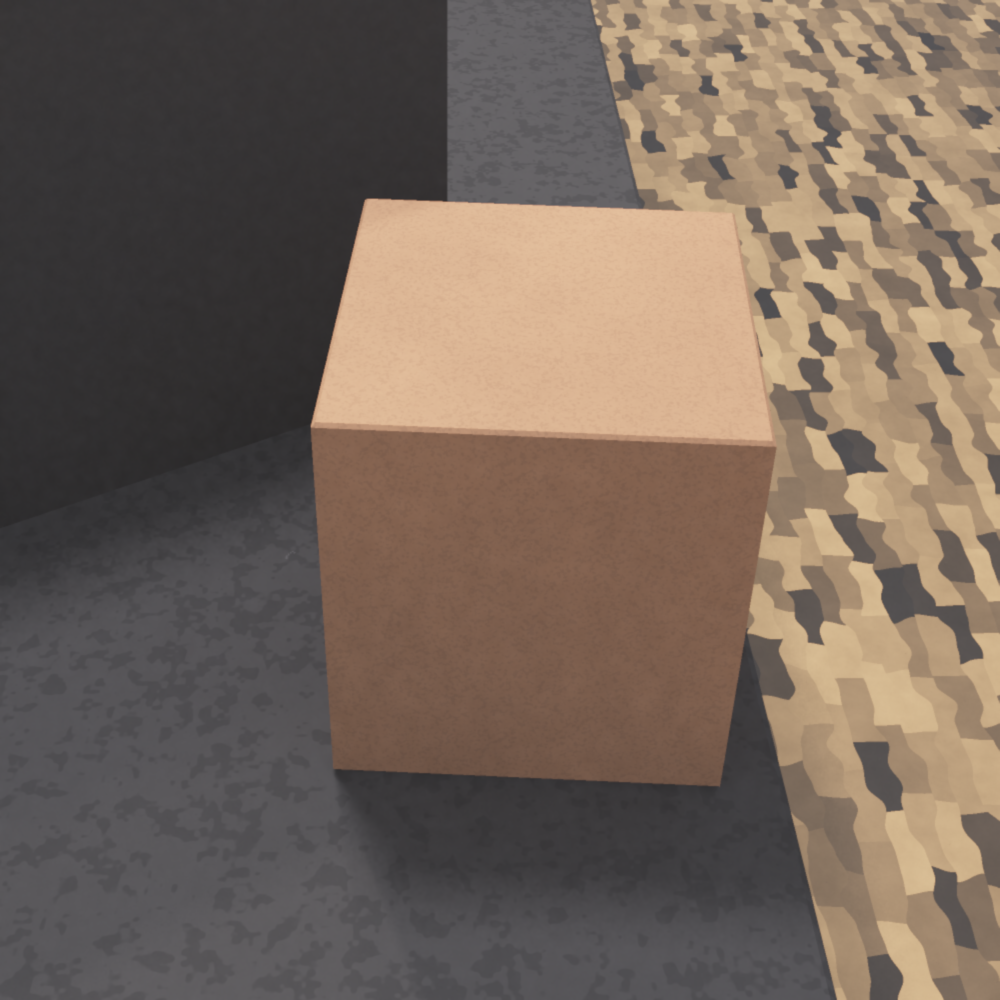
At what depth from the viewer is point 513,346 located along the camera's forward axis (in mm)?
317

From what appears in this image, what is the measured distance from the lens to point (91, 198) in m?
0.38

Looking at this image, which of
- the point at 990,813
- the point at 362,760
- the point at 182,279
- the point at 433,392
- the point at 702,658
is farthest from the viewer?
the point at 990,813

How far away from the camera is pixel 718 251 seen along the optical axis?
1.154 ft

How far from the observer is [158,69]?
1.232 ft

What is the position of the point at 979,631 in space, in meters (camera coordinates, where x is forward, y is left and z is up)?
(1.775, -0.564, -0.155)

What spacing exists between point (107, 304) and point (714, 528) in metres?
0.19

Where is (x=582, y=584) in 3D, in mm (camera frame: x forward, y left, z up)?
(316, -17, -18)

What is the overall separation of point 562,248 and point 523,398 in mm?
63

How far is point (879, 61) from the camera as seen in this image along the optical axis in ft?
10.37

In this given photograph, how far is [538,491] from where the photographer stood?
0.30 meters

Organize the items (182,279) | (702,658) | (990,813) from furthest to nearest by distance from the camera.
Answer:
1. (990,813)
2. (182,279)
3. (702,658)

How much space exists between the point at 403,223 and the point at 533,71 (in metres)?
0.36

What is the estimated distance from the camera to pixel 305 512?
43.1cm

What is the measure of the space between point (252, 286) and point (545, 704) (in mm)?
160

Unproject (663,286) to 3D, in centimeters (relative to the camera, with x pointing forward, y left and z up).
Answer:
(33.8, -3.7, 4.8)

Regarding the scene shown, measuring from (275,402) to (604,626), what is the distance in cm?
16.8

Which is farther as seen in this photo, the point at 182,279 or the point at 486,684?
the point at 182,279

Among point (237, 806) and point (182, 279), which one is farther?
point (182, 279)

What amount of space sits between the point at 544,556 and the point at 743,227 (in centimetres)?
233.5

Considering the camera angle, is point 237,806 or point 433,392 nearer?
point 433,392

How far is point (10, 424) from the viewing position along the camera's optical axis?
1.332ft

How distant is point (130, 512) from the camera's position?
0.43m
